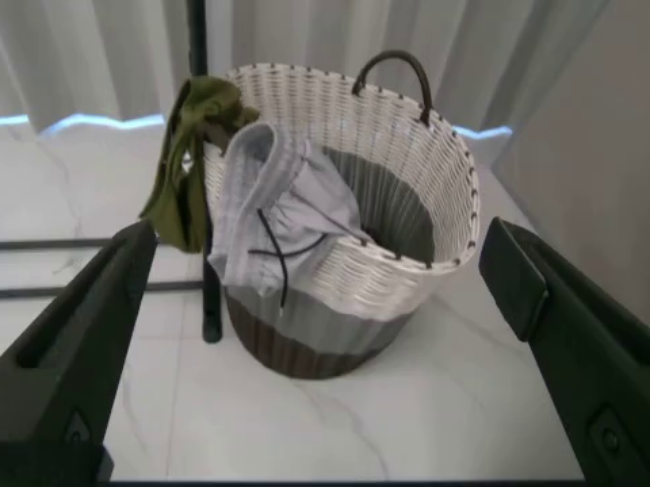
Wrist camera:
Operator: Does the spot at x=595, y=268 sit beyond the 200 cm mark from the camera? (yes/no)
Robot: no
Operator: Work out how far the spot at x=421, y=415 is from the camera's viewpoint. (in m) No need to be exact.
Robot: approx. 0.84 m
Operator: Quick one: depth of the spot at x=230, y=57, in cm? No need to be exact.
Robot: approx. 121 cm
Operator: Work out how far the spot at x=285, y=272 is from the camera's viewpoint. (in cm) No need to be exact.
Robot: approx. 50 cm
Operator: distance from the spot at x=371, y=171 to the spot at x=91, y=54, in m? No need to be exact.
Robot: approx. 0.95 m
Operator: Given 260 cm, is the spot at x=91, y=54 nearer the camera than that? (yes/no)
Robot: yes
